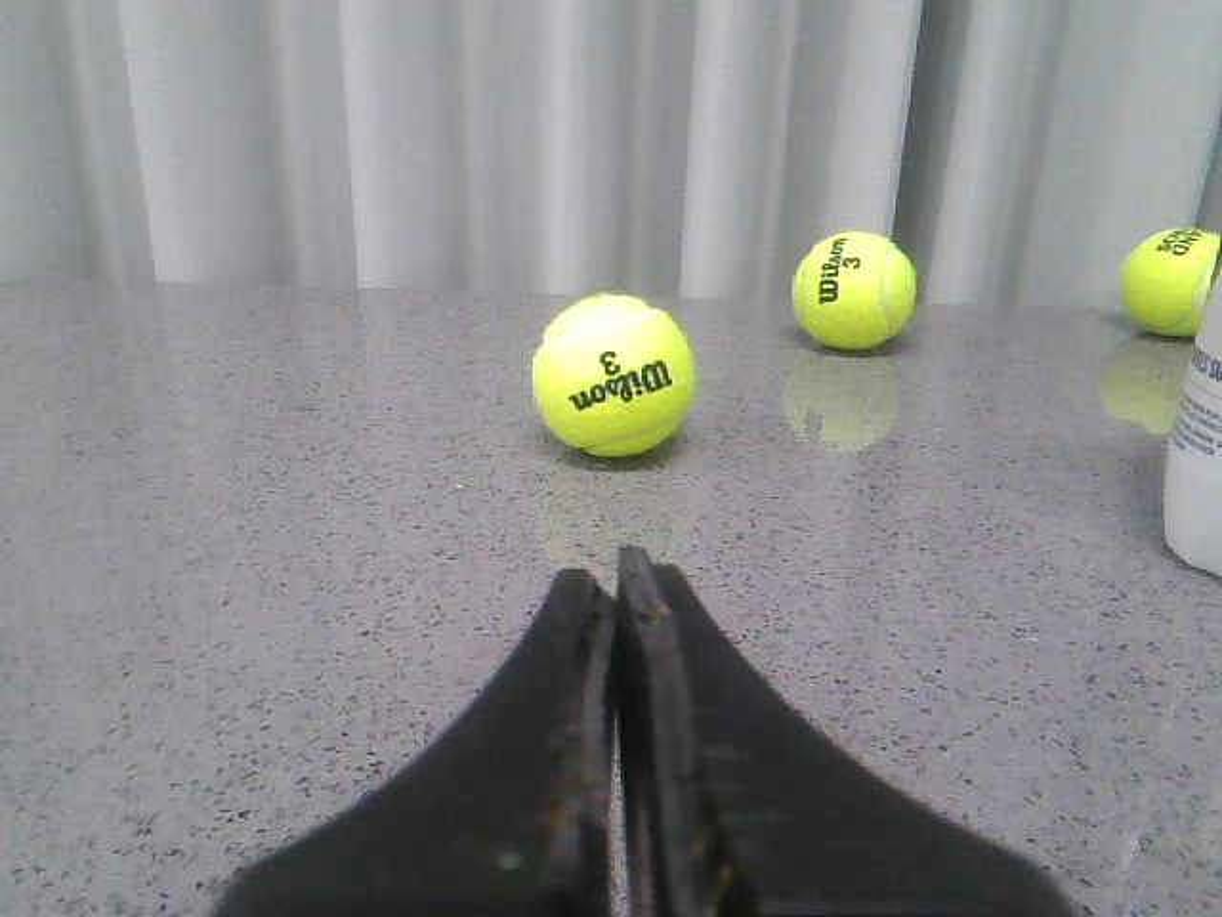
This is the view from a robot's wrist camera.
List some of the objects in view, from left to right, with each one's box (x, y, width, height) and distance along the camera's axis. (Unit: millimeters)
1. yellow tennis ball: [533, 292, 164, 165], 365 mm
2. yellow tennis ball: [792, 231, 124, 119], 513 mm
3. yellow tennis ball: [1121, 227, 99, 109], 559 mm

